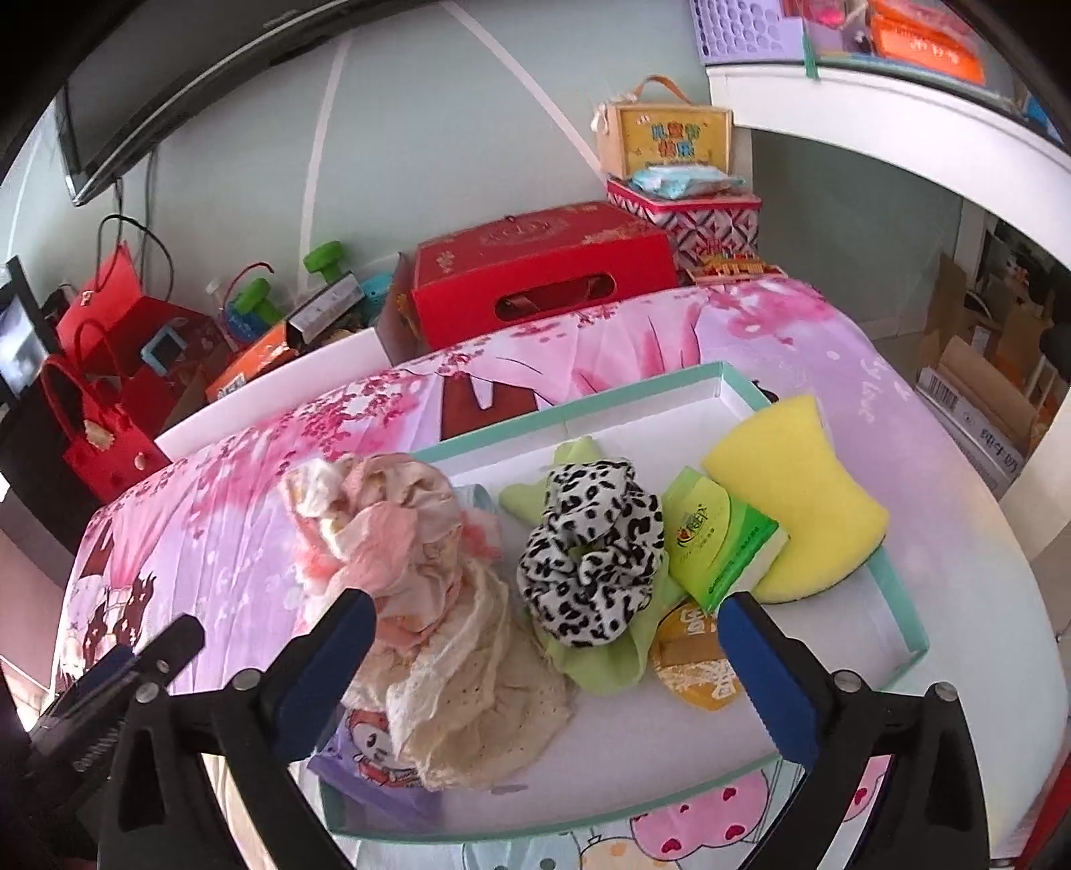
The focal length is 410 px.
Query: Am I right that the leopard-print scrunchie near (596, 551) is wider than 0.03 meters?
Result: Yes
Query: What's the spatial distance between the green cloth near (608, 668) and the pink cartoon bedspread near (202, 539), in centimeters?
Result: 38.9 centimeters
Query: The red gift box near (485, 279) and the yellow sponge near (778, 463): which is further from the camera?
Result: The red gift box
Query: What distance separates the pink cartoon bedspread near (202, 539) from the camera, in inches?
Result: 11.7 inches
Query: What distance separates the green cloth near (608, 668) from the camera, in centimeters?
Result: 15.3 centimeters
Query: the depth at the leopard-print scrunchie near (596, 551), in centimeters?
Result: 15.4 centimeters
